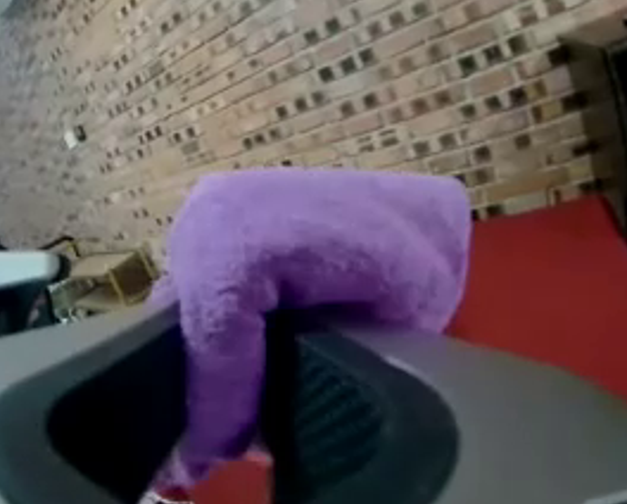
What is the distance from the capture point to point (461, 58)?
836mm

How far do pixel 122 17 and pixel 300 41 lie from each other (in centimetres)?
87.4

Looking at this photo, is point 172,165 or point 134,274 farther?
point 134,274

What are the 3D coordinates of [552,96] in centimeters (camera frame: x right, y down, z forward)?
(62.7, -33.7, 81.3)

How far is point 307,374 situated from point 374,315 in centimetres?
2.5

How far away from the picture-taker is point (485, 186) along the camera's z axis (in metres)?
1.02

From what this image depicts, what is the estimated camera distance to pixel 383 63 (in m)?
0.91

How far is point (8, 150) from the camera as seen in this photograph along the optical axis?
235.9cm

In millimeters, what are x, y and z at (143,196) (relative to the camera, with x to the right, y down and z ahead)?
(-859, -247, 1696)

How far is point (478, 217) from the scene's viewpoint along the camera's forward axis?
1078 millimetres

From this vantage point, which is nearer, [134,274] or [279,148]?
[279,148]

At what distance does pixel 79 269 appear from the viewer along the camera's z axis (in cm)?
192.7

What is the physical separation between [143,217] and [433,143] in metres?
1.49

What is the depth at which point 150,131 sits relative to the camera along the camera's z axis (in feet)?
4.70

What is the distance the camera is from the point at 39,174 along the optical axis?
2.22m

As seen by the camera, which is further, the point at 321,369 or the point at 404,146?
the point at 404,146

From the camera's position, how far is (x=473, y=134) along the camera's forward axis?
37.14 inches

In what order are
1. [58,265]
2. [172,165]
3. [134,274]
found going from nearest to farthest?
1. [58,265]
2. [172,165]
3. [134,274]

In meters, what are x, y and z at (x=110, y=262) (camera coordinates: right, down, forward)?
(-1.106, 0.120, 1.850)

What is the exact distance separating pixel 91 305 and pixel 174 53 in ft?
5.31

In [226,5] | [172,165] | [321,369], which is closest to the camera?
[321,369]

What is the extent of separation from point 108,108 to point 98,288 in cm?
118.3

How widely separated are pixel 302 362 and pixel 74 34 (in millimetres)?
2007
